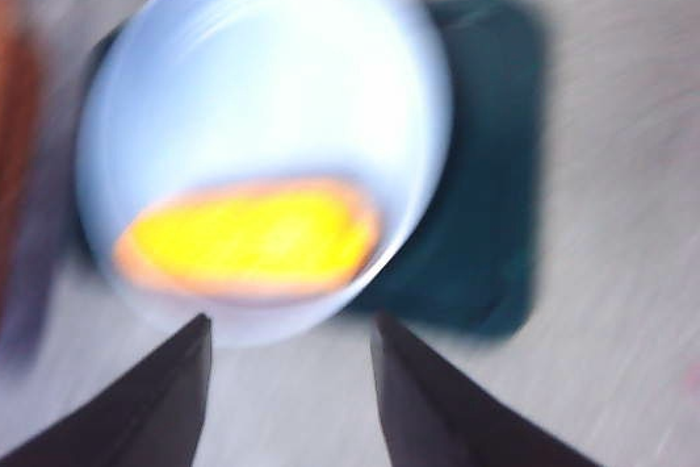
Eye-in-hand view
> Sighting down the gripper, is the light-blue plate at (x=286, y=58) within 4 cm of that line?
Yes
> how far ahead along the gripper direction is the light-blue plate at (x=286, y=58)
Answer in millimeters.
219 mm or so.
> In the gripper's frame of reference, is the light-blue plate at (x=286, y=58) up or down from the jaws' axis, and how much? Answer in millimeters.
You'd move 22 mm up.
